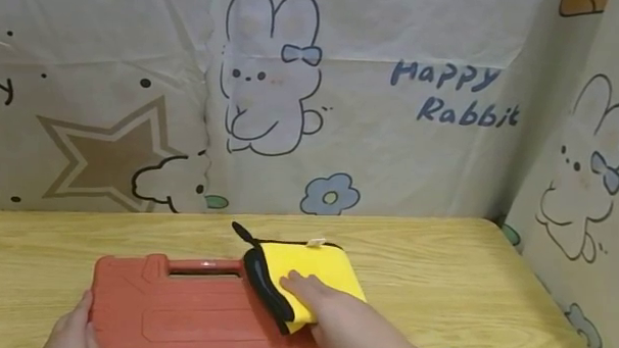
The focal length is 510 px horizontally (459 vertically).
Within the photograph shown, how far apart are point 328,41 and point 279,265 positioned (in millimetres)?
319

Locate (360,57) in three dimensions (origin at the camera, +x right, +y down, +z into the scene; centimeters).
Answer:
(6.4, -16.9, 68.6)

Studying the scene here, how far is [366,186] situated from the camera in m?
0.813

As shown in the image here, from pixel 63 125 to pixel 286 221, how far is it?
362mm

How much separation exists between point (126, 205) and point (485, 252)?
54.3cm

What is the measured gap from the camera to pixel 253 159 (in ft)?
2.419

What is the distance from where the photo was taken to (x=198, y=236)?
70.7cm

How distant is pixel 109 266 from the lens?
574mm

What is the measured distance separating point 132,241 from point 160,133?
17.3cm

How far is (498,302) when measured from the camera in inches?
29.42

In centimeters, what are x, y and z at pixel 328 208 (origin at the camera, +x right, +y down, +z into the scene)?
(2.7, 5.9, 80.8)

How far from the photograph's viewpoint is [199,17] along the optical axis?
555 mm

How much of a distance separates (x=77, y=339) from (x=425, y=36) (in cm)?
57.3

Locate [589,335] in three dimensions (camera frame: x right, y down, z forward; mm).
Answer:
(337, 221, 706)

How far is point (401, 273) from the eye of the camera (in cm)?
76.7

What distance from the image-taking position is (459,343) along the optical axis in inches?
26.74

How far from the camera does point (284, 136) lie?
728mm

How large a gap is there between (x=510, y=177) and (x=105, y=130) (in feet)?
2.042
